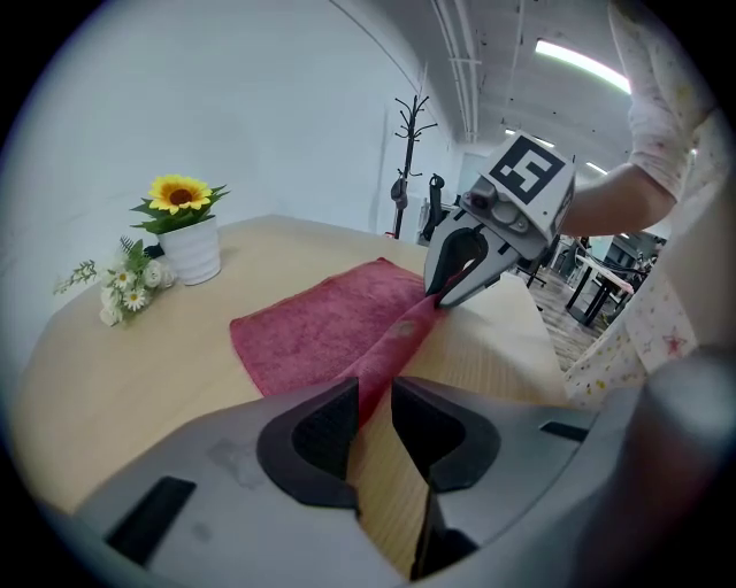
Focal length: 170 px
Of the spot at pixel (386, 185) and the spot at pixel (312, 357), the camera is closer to the spot at pixel (312, 357).
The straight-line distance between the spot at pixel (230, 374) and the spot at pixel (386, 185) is 182.6 cm.
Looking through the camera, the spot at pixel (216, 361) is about 12.9 cm away.
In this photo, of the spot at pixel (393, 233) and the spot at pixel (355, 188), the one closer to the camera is the spot at pixel (355, 188).
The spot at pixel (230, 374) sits 12.1 cm from the camera.
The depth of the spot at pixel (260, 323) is 17.6 cm.
